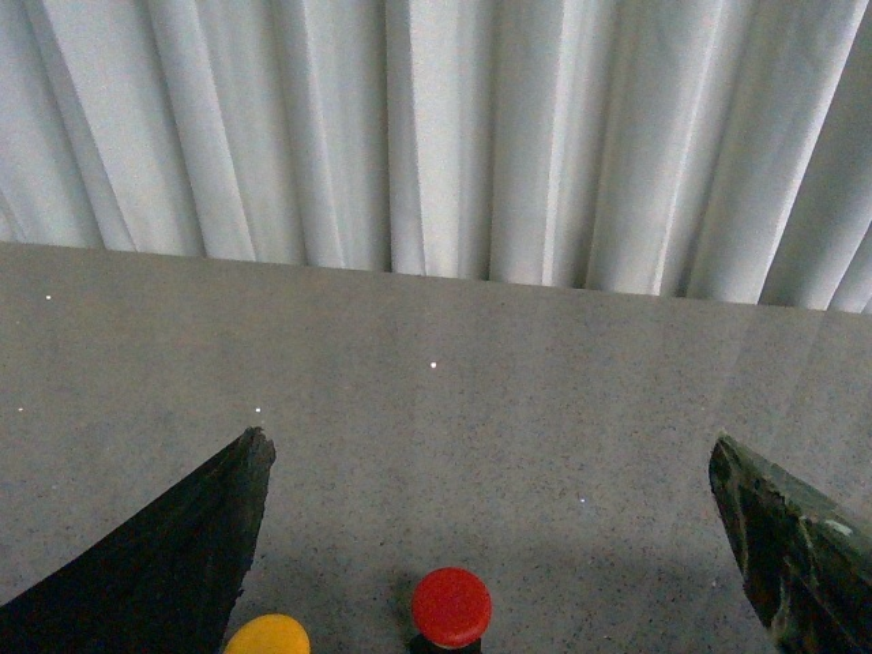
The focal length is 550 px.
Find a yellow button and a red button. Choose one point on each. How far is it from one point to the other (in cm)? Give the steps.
Yellow button: pixel (267, 635), depth: about 24.1 cm
Red button: pixel (450, 606), depth: about 25.0 cm
Offset in the image plane: about 8.2 cm
Depth offset = 25.0 - 24.1 = 0.9 cm
Distance = sqrt(offset in the image plane^2 + depth offset^2) = sqrt(8.2^2 + 0.9^2) = 8.2 cm
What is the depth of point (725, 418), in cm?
47.4
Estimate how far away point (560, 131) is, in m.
0.59
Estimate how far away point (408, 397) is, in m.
0.50
